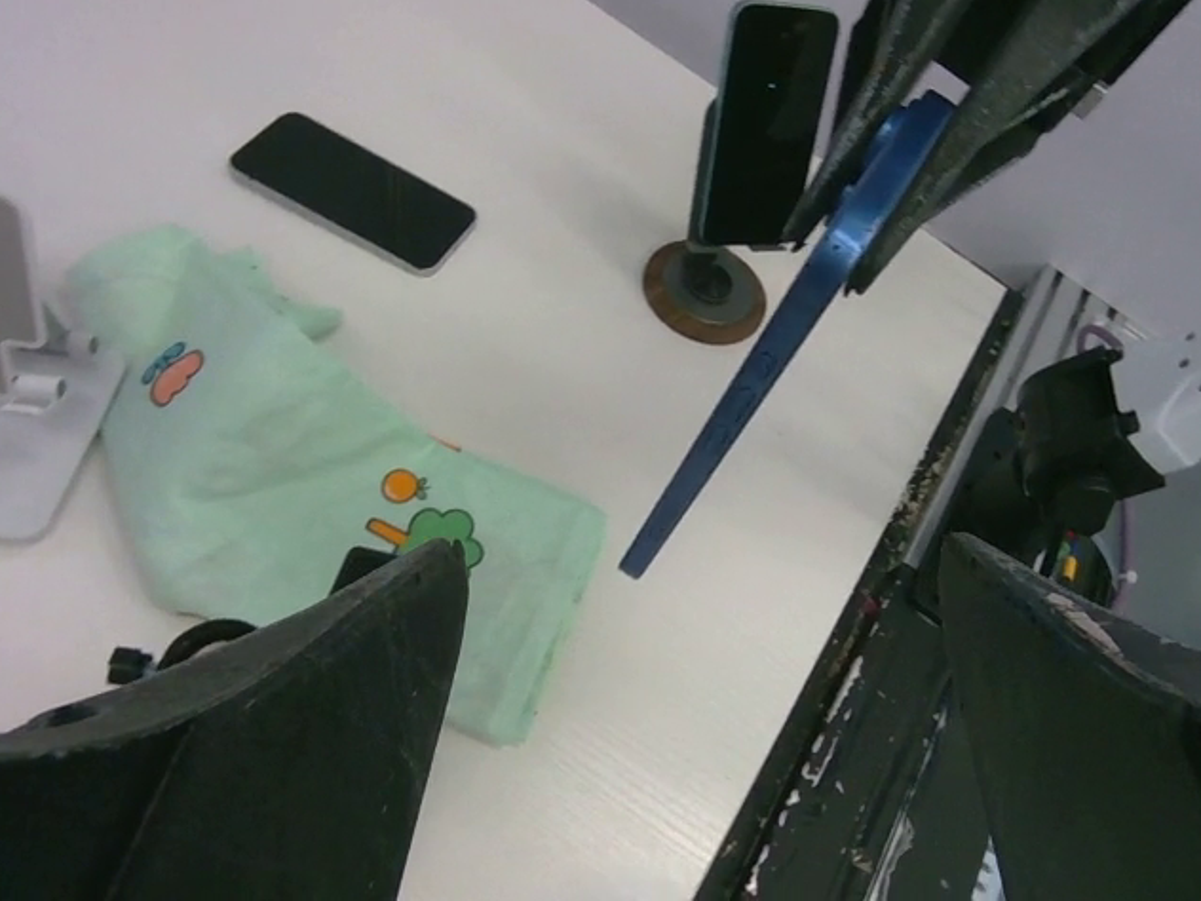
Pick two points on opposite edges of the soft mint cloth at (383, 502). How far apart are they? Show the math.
Actual size ≈ 25.7 cm
Edge pixels: (119, 392), (583, 586)
Size in pixels = √((583 - 119)² + (586 - 392)²) = 503 px
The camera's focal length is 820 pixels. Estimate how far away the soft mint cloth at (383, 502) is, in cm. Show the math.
Distance = focal length × actual size / size in pixels = 820 × 25.7 / 503 = 41.9 cm
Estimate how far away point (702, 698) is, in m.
0.455
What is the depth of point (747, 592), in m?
0.496
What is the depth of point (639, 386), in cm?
54.5
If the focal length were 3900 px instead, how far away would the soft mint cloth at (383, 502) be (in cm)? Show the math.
Distance = focal length × actual size / size in pixels = 3900 × 25.7 / 503 = 199.3 cm
